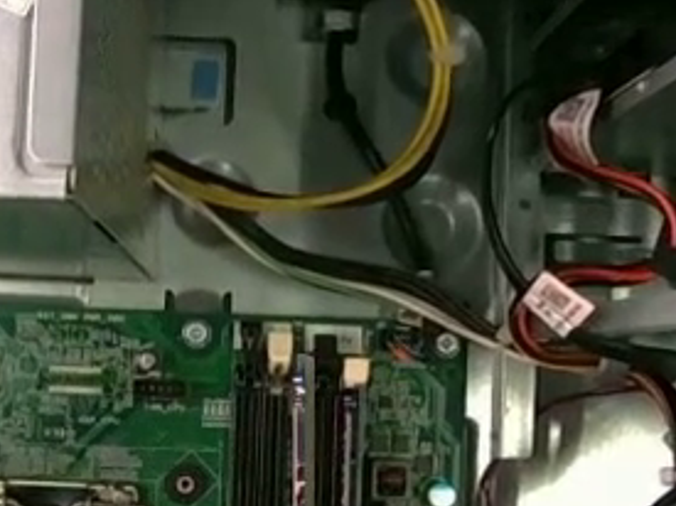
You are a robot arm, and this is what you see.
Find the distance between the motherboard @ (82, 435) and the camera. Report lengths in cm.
Its depth is about 27.2 centimetres.
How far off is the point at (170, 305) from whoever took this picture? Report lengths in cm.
It's roughly 28.6 centimetres from the lens.
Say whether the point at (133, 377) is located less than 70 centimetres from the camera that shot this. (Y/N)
Y
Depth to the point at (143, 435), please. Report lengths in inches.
About 10.8 inches from the camera.
